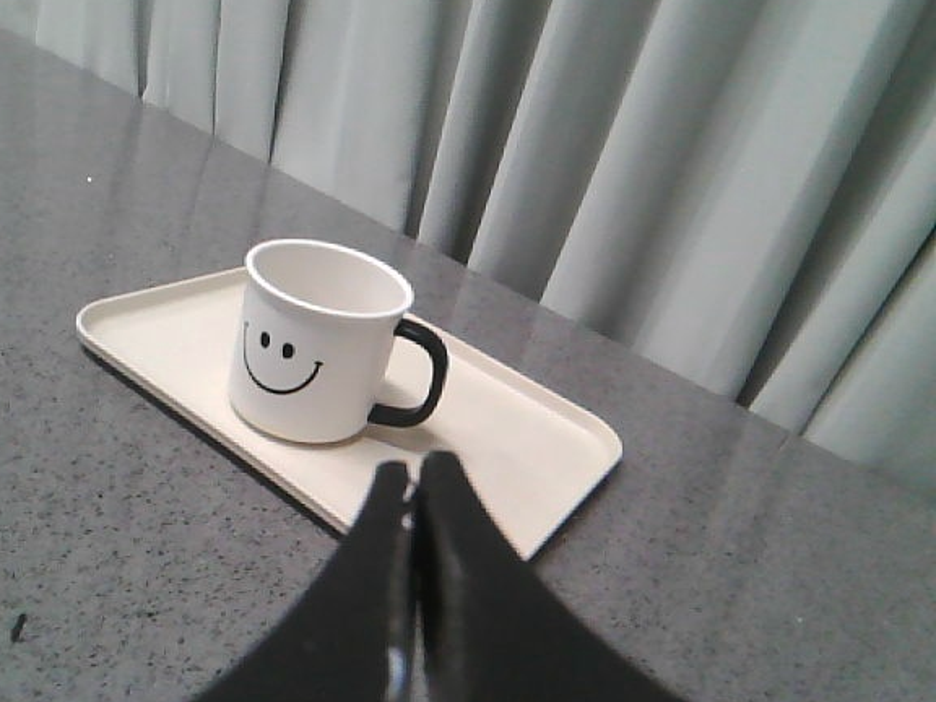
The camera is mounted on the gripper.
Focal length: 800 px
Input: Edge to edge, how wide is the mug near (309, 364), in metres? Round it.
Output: Around 0.11 metres across.
